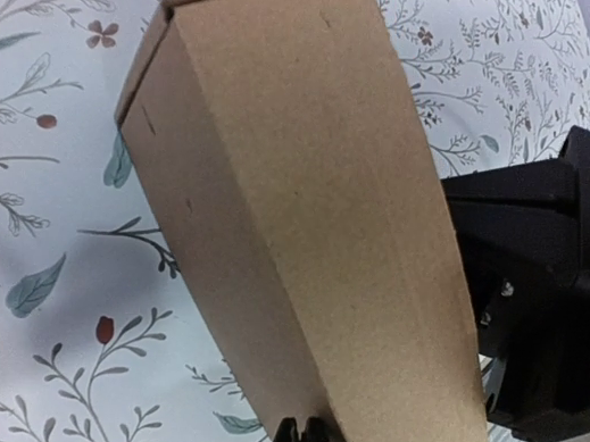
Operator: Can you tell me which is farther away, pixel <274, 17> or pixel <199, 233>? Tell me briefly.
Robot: Pixel <199, 233> is more distant.
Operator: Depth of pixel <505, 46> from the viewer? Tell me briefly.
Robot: Depth: 0.280 m.
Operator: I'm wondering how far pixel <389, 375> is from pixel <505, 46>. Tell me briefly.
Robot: About 0.315 m apart.
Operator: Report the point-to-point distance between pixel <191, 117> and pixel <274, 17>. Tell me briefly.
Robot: Around 0.027 m, point to point.
